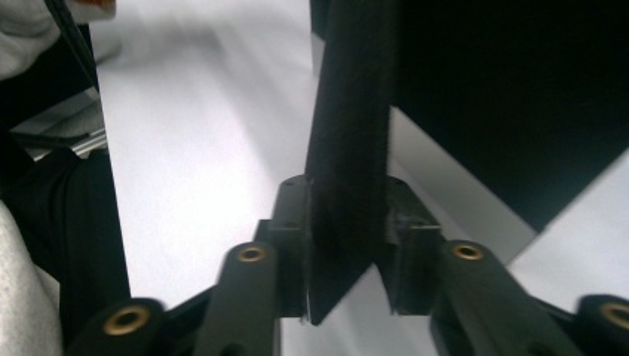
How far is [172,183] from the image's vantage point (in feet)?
0.593

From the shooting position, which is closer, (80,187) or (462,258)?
(462,258)

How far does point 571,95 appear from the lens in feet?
0.290

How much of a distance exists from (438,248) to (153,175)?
167 mm

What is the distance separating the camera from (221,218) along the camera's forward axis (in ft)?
0.534

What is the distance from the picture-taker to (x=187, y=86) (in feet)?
0.743

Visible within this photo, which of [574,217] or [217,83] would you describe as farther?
[217,83]

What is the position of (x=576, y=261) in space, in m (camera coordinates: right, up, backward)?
(0.104, -0.033, -0.127)

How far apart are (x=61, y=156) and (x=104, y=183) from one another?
0.074 m

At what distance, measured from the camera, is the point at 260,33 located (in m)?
0.249

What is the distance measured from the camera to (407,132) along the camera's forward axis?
160 millimetres

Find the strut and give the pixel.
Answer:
(349, 134)

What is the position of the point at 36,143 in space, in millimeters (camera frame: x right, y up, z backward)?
(-975, 122, -1124)

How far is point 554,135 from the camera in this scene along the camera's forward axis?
0.096 metres

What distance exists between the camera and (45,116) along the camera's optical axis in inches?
45.43

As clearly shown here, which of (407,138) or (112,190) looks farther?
(112,190)

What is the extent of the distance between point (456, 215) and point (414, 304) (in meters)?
0.083

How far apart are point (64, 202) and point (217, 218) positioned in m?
0.218
